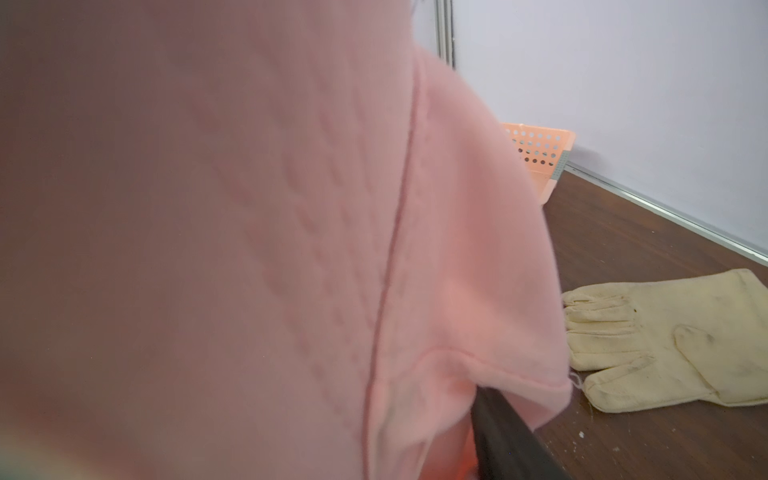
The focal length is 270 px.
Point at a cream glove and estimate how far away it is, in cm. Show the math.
Pixel: (676, 337)
Edge pixels: (664, 281), (677, 403)
Apparent span = √((677 - 664)² + (403 - 281)²) = 123 px
True span ≈ 14.1 cm
Distance from the camera = focal length × true span / apparent span = 270 × 14.1 / 123 = 31.0 cm
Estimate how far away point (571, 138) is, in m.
0.460
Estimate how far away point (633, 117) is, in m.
0.412
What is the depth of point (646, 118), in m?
0.398
